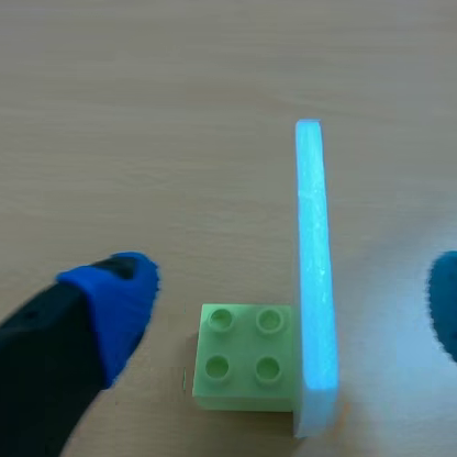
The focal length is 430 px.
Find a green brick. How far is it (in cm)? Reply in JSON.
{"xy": [245, 364], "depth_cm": 13.3}
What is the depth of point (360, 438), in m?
0.144
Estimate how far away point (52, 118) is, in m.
0.219
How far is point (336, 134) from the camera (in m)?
0.215
